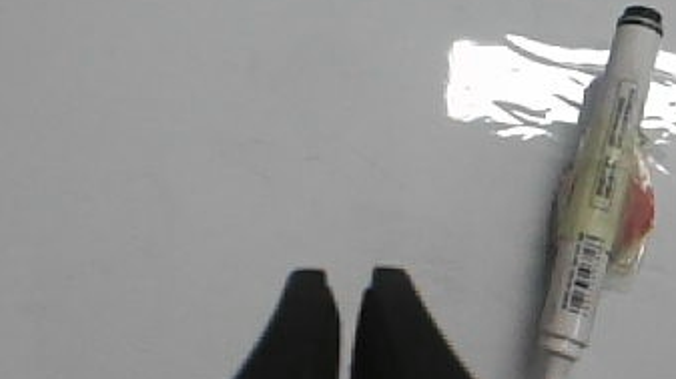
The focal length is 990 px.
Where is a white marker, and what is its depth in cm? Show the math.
Location: (588, 203)
Edge pixels: (556, 212), (623, 225)
Apparent size = √((623 − 556)² + (225 − 212)²) = 68 px
Real size ≈ 2.1 cm
Distance from the camera = focal length × real size / apparent size = 990 × 2.1 / 68 = 30.6 cm
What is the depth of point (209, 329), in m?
0.313
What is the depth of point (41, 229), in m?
0.326
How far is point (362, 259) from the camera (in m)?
0.323
